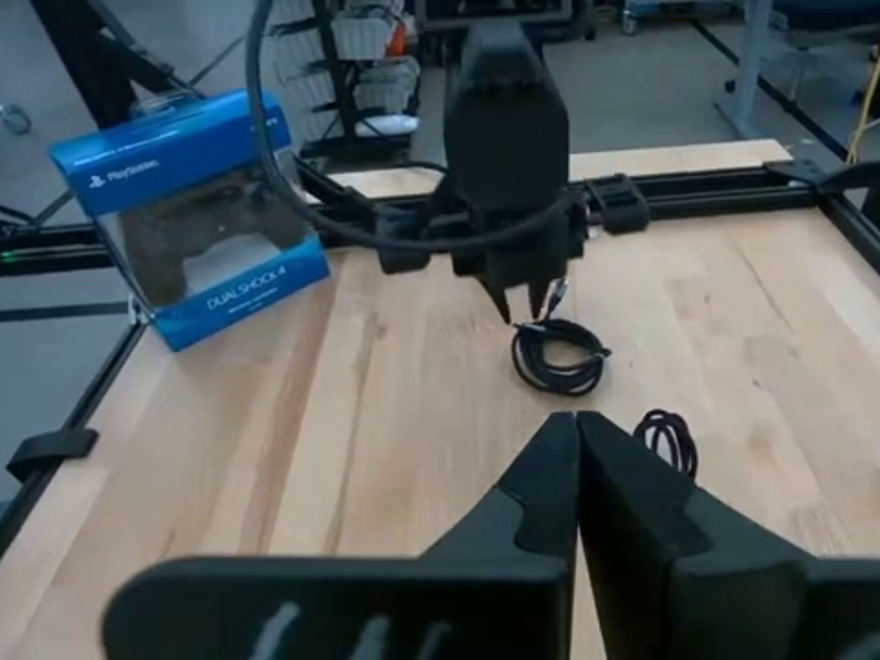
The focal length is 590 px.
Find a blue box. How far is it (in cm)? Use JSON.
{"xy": [215, 250], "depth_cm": 53.4}
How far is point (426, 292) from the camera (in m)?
0.59
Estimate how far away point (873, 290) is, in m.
0.54
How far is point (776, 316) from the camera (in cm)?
52.6
